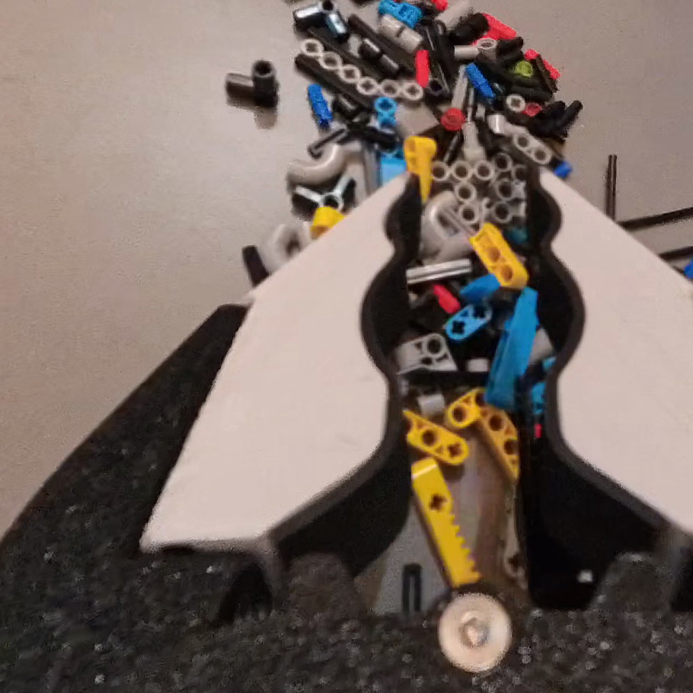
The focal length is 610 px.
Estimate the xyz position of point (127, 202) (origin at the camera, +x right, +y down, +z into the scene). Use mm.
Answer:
(-62, -45, 196)

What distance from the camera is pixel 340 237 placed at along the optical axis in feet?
0.36

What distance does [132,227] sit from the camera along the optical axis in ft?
0.64

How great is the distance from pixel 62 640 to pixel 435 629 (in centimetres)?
3.4

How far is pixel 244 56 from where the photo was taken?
209 millimetres

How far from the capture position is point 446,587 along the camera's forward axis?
177 mm

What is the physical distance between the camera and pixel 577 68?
220 mm

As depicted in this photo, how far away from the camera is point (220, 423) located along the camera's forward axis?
0.08 metres

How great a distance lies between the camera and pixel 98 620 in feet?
0.22

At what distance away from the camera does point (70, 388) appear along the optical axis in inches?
7.30

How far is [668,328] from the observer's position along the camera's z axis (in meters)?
0.08

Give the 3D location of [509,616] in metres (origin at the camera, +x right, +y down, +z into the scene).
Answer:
(0.015, 0.023, 0.058)

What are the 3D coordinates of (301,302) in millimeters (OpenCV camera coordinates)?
(-6, -8, 98)
